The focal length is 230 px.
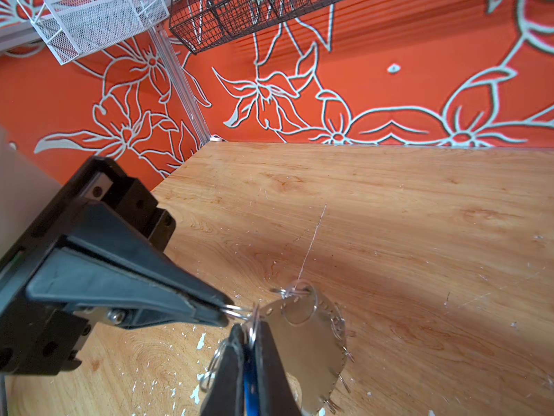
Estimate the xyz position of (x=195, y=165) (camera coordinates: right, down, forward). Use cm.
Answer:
(-27.0, -13.0, 73.3)

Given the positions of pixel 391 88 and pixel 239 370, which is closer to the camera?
pixel 239 370

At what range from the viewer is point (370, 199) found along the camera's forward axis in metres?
0.425

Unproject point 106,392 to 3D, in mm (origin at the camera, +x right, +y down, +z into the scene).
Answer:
(-232, 234, 296)

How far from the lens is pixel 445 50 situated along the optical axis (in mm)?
409

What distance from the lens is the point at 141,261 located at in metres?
0.097

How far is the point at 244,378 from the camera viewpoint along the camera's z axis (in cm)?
7.7

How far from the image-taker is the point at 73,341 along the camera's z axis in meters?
0.119

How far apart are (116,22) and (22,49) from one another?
20.9cm

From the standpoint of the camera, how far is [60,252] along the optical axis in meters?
0.093

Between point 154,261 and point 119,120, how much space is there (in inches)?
28.45

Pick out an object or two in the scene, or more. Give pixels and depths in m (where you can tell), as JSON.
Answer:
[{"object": "table", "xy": [393, 234], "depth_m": 0.364}, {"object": "keyring", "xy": [307, 346]}]

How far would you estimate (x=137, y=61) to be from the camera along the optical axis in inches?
25.32

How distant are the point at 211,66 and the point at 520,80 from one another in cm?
66.1

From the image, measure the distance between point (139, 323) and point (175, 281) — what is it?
52 mm

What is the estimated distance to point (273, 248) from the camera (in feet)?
1.321

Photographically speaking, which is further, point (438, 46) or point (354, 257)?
point (438, 46)

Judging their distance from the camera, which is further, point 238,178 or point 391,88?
point 238,178
